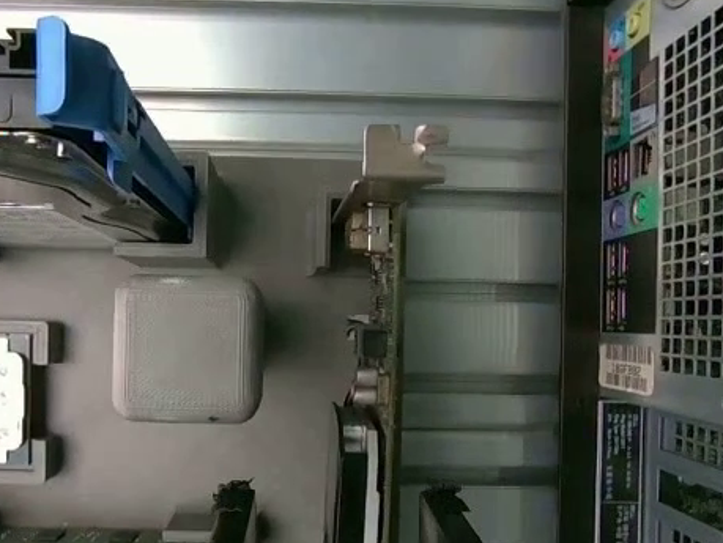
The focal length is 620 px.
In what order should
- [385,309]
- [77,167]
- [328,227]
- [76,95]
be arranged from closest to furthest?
1. [76,95]
2. [77,167]
3. [385,309]
4. [328,227]

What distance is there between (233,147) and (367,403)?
134 mm

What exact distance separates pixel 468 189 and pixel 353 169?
51mm

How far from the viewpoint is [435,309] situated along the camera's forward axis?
10.64 inches

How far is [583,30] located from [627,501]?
0.192 meters

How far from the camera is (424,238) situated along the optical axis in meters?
0.272

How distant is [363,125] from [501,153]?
61mm

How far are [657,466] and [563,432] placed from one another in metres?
0.038

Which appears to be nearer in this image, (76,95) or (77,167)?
(76,95)

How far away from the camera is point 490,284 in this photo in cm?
27.3

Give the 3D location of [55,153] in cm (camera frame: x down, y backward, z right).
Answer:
(-2.3, -11.6, -5.9)

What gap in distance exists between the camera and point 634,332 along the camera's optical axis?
23.5cm

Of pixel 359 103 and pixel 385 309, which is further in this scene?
pixel 359 103

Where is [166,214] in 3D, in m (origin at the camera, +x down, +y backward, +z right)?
(-0.018, -0.192, -0.061)

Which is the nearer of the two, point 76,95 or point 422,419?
point 76,95

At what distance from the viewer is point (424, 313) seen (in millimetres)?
270

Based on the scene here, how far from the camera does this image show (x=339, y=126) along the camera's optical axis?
0.892 feet

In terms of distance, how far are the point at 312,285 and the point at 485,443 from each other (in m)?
0.101

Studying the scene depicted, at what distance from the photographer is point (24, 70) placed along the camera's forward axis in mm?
108

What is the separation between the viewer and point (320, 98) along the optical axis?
0.272m

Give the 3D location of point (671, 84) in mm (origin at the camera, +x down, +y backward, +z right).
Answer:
(-63, -225, 104)

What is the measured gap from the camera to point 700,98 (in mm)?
206

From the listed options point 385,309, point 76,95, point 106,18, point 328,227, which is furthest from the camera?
point 106,18
